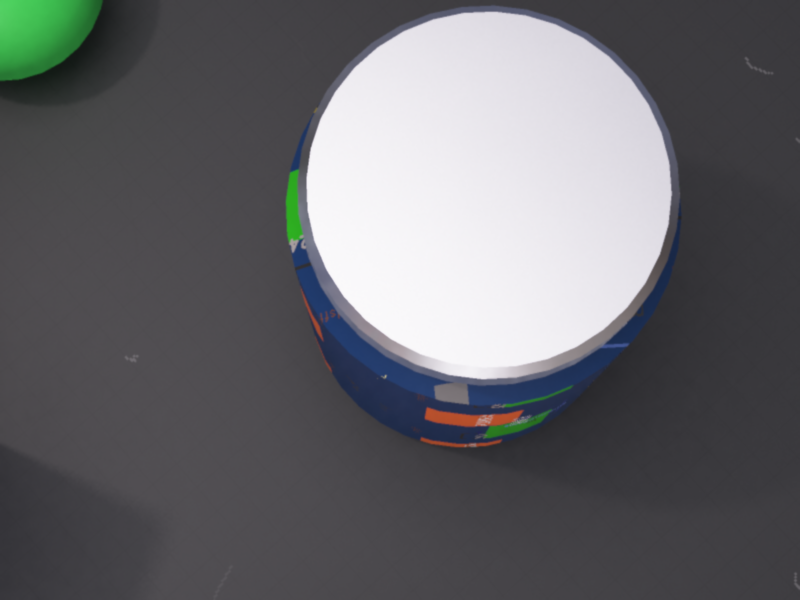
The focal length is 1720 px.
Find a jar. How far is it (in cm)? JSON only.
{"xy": [481, 221], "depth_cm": 34.0}
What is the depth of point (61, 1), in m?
0.44
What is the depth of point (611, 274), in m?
0.34
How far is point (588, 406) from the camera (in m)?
0.47
